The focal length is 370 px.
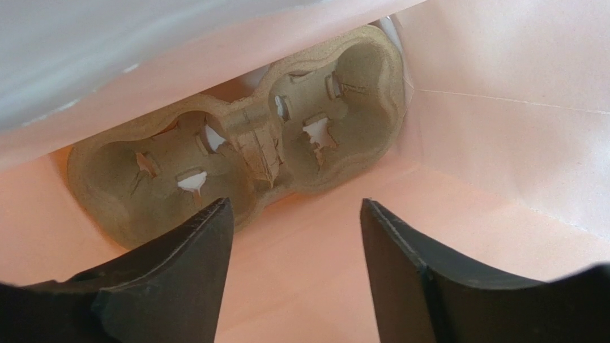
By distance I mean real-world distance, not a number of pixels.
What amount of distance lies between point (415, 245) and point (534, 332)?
4.8 centimetres

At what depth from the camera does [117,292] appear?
0.185ft

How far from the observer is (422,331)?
7.6 cm

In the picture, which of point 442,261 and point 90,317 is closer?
point 90,317

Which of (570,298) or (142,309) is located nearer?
(570,298)

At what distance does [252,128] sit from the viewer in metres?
0.22

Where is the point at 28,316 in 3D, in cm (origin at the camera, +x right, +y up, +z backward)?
(-3.3, -1.7, -4.2)

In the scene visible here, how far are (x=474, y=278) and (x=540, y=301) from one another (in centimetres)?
2.5

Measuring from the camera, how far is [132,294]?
0.06 meters

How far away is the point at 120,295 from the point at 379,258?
0.257 ft

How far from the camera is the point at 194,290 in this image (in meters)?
0.10

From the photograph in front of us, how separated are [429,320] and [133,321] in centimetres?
5.4

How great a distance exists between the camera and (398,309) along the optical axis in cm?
9.5

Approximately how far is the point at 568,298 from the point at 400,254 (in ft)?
0.17

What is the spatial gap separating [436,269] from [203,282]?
0.06 m

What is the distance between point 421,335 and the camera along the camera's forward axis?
77 millimetres

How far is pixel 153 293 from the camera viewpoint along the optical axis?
0.07 m

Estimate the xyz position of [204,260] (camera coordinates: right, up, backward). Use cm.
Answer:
(-2.9, -2.6, -10.6)

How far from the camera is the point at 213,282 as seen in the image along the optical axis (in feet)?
0.38

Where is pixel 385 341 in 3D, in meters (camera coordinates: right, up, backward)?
(0.024, -0.050, -0.109)
